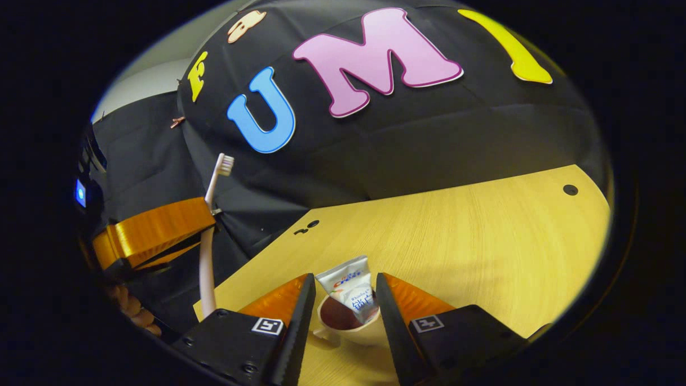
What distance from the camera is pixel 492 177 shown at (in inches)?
14.54

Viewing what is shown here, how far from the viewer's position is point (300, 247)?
1.767 feet

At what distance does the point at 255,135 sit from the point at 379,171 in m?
0.496

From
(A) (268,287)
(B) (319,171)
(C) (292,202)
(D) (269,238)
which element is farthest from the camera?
(D) (269,238)

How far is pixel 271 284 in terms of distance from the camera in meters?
0.390

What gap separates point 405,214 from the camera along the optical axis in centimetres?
45.3

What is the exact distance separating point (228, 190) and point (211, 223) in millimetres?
922

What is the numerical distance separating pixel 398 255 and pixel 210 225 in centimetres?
31.7

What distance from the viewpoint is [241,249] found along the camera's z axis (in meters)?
0.955

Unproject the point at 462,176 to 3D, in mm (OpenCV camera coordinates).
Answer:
(330, -55, 421)

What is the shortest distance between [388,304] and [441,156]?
1.446ft

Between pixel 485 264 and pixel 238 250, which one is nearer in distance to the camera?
pixel 485 264

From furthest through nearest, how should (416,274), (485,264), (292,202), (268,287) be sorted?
(292,202)
(268,287)
(416,274)
(485,264)

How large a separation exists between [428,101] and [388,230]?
36.9 cm

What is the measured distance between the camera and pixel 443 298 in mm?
180

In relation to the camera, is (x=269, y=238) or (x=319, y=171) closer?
(x=319, y=171)

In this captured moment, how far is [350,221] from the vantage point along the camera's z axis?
55.9cm

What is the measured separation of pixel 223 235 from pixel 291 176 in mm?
637

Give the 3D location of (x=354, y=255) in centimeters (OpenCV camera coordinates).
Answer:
(2.6, 15.9, 38.4)

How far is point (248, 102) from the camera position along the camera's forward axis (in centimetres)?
52.6

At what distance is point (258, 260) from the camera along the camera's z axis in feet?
1.882

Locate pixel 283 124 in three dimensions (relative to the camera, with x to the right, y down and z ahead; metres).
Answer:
(-0.200, -0.261, 0.547)

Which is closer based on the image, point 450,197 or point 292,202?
point 450,197
